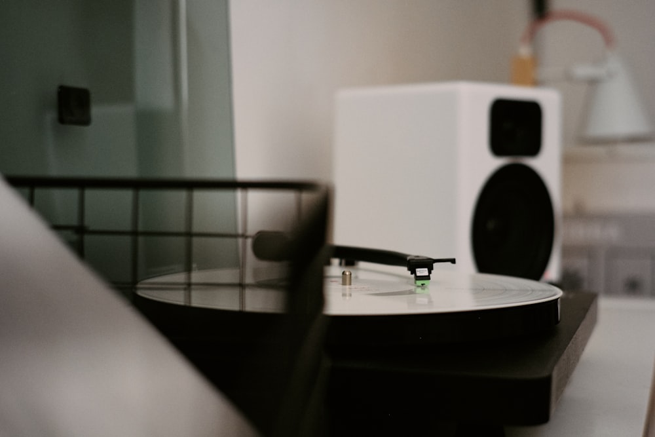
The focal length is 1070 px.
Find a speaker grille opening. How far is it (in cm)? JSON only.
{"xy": [513, 224], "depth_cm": 129.9}
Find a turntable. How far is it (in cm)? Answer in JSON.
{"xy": [422, 340], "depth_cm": 63.0}
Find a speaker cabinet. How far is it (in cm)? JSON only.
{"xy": [451, 174], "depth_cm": 121.7}
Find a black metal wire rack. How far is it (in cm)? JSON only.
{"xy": [168, 223], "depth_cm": 61.8}
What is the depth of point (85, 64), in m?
0.665
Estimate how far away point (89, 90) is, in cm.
67.2
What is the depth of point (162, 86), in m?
0.719
